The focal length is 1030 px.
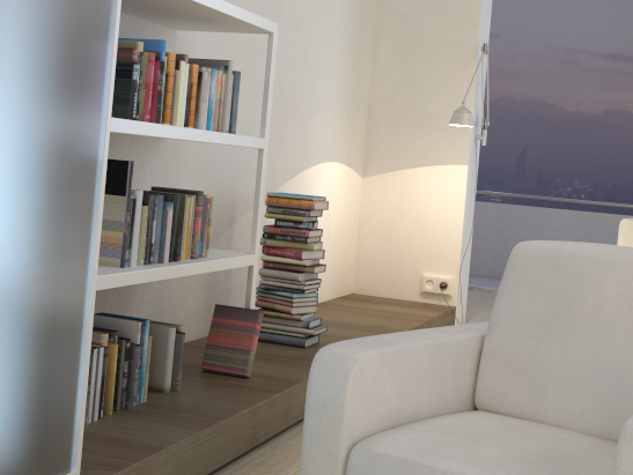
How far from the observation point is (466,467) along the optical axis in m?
2.28

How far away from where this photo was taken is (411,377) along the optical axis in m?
2.65

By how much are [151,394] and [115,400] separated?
10.9 inches

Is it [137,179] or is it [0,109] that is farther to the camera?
[137,179]

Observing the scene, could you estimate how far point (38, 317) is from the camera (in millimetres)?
2353

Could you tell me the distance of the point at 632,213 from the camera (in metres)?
14.8

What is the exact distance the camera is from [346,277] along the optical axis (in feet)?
22.3

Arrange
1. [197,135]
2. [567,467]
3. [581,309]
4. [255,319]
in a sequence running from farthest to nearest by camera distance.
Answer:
[255,319]
[197,135]
[581,309]
[567,467]

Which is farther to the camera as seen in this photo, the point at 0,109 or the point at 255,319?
the point at 255,319

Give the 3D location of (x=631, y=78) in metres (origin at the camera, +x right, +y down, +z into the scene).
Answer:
(4.52, -2.29, 14.61)

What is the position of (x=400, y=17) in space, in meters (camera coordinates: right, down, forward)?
(0.57, -1.47, 6.77)

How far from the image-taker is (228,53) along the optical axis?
4718mm

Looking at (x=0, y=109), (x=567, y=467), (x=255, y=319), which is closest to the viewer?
(x=0, y=109)

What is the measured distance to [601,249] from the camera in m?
2.78

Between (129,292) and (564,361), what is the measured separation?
1.98 meters

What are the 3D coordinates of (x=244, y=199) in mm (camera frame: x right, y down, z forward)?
(-355, -190, 5082)

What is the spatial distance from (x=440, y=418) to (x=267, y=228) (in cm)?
225

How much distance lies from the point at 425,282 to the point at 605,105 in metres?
8.73

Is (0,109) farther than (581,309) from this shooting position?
No

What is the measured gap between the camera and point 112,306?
4.00 m

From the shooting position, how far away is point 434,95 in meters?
6.72

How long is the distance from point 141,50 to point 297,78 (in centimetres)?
240

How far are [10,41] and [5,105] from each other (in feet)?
0.45
